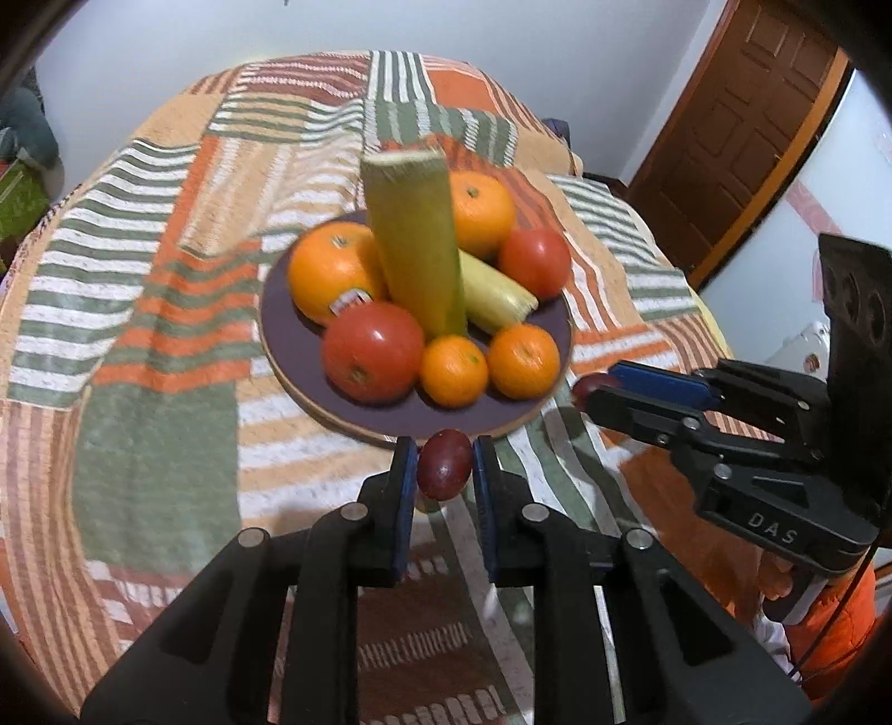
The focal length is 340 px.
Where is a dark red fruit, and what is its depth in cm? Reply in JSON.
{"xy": [445, 470], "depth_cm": 11.3}
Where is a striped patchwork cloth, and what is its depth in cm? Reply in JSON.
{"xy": [168, 335], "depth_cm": 15.9}
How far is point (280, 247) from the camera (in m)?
0.206
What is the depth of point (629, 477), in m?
0.168
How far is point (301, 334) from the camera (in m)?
0.175
